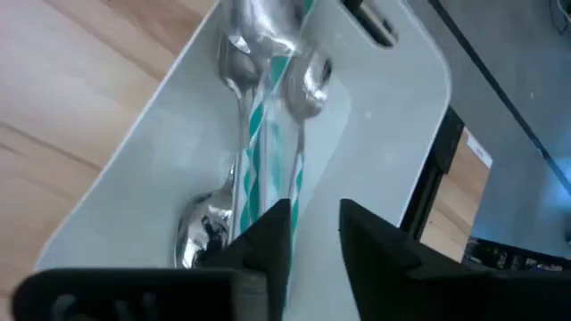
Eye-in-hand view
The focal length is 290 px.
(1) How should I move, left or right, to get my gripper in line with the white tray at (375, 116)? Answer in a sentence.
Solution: With respect to the fingers, the white tray at (375, 116) is located on the right.
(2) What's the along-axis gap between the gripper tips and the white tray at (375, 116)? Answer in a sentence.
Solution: The axial distance from the jaws to the white tray at (375, 116) is 0.103 metres.
